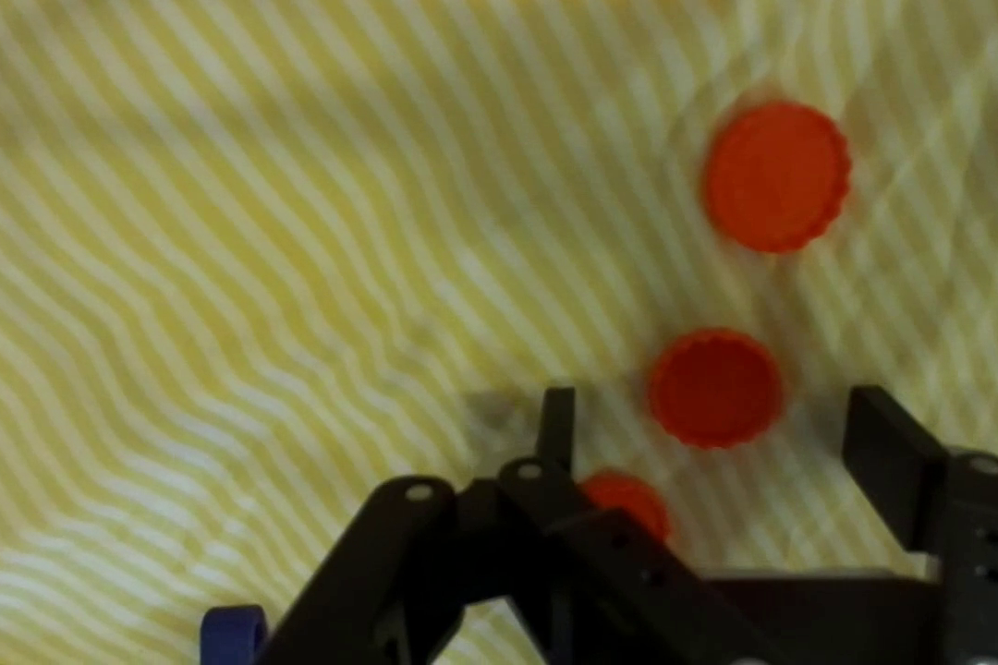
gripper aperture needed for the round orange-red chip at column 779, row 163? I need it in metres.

0.030 metres.

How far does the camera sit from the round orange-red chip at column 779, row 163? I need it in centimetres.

13.9 centimetres.

